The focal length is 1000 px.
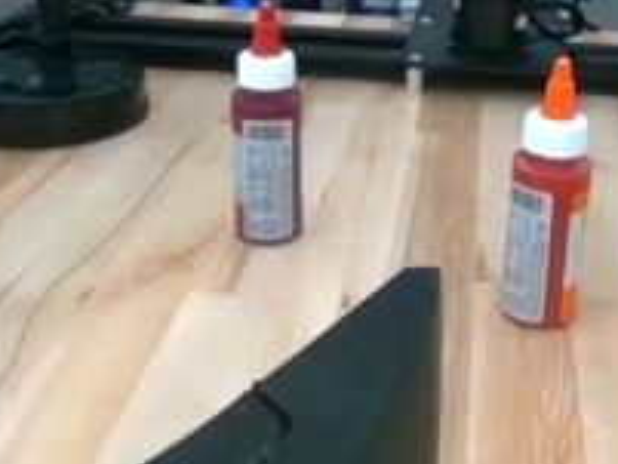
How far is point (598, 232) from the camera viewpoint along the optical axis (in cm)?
52.7

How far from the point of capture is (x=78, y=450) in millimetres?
380

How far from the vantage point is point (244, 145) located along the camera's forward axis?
499 mm

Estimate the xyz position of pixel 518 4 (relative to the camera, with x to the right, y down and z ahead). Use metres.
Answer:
(0.156, -0.170, 0.720)

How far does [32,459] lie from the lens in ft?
1.233

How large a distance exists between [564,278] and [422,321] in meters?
0.359

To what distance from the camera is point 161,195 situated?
572mm

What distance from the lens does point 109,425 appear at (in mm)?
392

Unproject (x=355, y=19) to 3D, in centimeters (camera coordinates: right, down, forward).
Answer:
(4.1, -18.2, 84.6)

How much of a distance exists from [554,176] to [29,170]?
1.066 feet

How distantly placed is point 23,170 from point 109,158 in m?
0.049

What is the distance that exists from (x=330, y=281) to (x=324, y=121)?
215 millimetres

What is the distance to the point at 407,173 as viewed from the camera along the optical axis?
60.0 cm

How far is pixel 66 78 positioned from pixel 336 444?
2.047 ft

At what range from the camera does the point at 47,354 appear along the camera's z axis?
43.3 cm

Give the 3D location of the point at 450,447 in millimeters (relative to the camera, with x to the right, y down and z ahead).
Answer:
(53, 79, 373)

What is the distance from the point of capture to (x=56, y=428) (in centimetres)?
39.1

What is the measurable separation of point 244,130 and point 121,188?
115 mm
